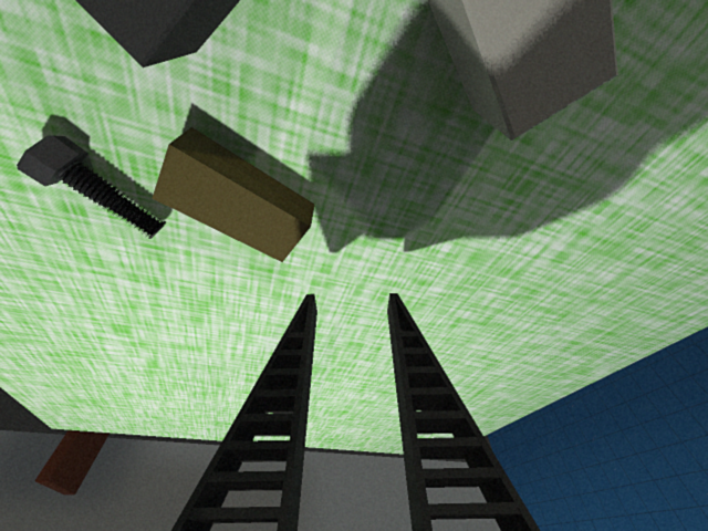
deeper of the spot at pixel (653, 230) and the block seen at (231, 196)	The spot at pixel (653, 230).
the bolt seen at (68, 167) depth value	11.3 cm.
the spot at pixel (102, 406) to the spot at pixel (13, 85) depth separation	20.9 cm.
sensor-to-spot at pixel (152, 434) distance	38.1 cm.
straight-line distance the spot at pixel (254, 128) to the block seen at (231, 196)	3.0 cm.
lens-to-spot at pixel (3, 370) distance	25.2 cm.
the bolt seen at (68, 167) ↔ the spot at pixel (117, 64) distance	4.7 cm.
